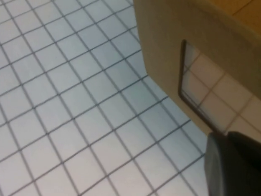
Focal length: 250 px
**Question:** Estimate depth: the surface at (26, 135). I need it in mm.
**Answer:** 357 mm.

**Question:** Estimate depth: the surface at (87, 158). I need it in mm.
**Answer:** 339 mm.

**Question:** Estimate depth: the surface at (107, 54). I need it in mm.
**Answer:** 431 mm.

